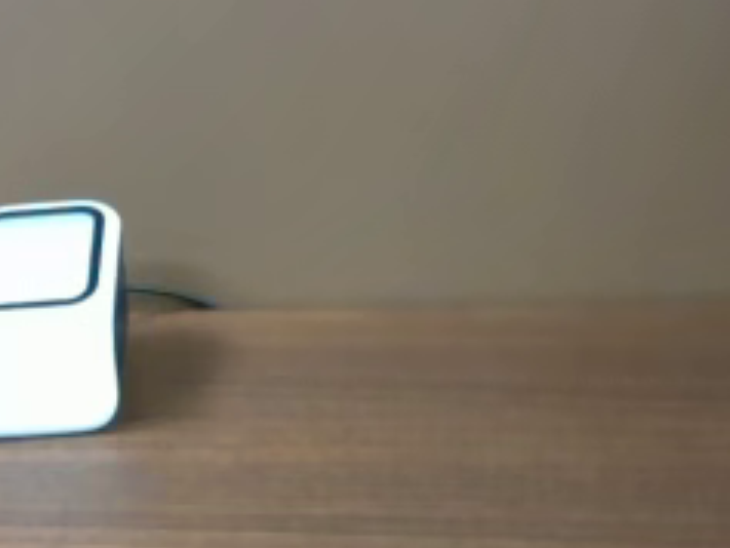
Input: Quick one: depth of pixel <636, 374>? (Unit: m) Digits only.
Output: 0.551
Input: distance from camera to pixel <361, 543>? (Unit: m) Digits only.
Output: 0.413
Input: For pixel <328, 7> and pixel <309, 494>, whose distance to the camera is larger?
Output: pixel <328, 7>
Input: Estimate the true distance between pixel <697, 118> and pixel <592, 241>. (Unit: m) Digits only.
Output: 0.090
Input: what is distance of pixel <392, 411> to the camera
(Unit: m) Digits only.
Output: 0.516
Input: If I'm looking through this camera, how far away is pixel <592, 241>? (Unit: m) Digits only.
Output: 0.626
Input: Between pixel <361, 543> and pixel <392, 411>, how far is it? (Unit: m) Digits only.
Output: 0.112
